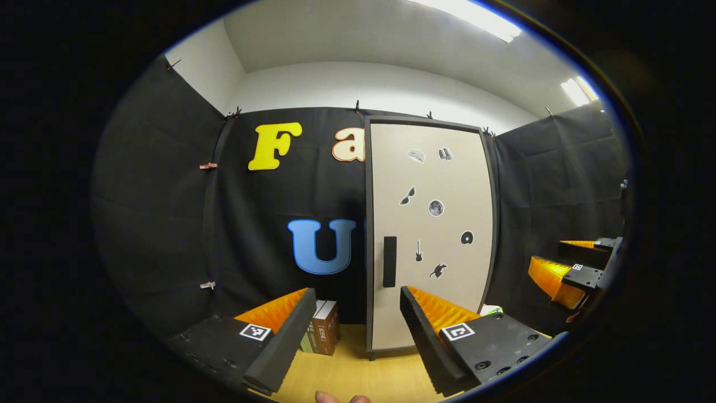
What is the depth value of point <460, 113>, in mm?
1097 millimeters.
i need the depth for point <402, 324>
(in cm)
41.6 centimeters.
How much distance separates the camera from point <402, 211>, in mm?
446 millimeters.
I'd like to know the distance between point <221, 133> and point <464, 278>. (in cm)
138.0 centimeters.
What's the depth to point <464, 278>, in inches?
16.3 inches.
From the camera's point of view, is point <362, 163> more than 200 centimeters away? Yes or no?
No.
